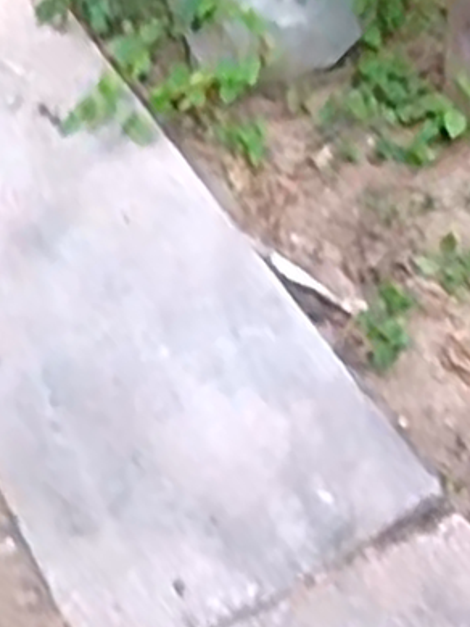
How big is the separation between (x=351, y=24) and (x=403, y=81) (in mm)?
131

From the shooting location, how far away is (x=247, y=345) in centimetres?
154.9

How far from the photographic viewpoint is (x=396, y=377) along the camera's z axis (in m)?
1.56

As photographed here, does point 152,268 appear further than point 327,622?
Yes

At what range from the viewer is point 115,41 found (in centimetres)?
188.8

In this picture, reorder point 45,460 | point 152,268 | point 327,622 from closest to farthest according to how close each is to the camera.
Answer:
point 327,622, point 45,460, point 152,268

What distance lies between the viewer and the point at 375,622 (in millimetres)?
1300

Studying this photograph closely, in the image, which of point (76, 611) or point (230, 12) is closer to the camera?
point (76, 611)

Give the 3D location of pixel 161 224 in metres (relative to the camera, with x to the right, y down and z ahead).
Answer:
(-0.111, -0.134, 1.682)

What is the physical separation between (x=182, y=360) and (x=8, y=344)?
0.801 feet

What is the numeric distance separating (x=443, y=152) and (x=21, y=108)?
2.291 ft

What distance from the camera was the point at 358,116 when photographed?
184.1cm

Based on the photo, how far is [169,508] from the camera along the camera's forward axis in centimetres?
141.3

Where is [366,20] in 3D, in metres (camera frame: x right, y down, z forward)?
(0.220, -0.490, 1.849)

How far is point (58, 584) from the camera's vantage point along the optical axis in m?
1.36

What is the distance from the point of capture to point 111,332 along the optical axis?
1.58m

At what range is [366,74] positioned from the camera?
6.157 ft

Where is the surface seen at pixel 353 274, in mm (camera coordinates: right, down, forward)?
(181, -59, 1686)

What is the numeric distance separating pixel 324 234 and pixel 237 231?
5.69 inches

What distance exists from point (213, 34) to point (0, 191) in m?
0.43

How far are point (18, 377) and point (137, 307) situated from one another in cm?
20.0

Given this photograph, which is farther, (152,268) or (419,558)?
(152,268)

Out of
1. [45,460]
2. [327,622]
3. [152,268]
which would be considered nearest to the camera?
[327,622]
